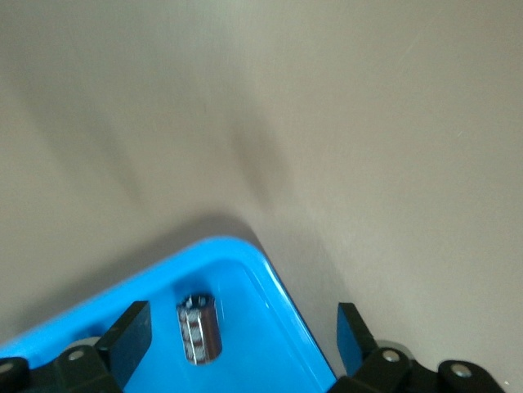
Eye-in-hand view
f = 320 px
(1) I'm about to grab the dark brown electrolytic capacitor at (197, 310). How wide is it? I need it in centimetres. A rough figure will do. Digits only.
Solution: 3
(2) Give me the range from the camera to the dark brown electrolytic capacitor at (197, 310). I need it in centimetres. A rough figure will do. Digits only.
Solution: 23
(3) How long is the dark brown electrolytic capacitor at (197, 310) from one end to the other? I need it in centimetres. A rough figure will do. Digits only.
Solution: 5
